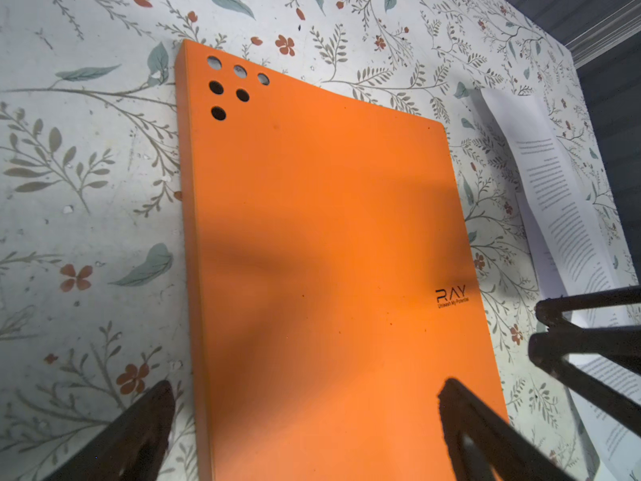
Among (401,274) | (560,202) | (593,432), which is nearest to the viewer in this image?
(401,274)

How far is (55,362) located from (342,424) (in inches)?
5.41

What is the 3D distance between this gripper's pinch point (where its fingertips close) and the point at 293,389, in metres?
0.048

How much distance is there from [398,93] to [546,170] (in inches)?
10.52

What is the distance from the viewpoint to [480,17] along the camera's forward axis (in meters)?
0.396

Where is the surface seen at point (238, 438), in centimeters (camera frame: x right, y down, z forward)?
(-3.7, 8.3, 12.0)

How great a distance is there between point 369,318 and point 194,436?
0.360ft

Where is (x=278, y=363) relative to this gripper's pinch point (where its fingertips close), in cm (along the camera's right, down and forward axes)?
(-1.6, 0.8, 4.1)

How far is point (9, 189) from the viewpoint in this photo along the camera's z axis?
4.47 inches

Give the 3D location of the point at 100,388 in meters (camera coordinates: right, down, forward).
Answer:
(-0.098, 0.062, 0.116)

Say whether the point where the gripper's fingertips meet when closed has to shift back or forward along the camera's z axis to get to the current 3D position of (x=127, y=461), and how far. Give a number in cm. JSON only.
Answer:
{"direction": "back", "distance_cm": 2.5}

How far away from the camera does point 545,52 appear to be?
492 mm

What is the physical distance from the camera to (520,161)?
350mm

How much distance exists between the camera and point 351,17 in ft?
0.837

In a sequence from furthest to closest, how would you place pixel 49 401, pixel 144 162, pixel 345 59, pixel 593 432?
pixel 593 432 > pixel 345 59 > pixel 144 162 > pixel 49 401

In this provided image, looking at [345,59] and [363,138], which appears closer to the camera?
[363,138]

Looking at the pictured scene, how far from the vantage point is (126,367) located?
12.1cm

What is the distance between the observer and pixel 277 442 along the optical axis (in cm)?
12.8

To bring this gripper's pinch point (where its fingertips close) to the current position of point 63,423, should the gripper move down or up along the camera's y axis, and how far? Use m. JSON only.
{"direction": "down", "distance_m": 0.021}

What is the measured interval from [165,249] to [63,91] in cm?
9.0

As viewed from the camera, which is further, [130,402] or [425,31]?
[425,31]

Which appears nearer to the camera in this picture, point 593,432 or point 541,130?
point 593,432

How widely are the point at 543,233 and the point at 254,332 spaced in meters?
0.368

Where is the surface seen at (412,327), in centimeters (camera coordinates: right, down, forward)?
(6.1, 5.5, 18.5)

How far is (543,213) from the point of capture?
352mm

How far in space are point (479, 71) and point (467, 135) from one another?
0.113 m

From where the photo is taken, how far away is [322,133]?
18.1 cm
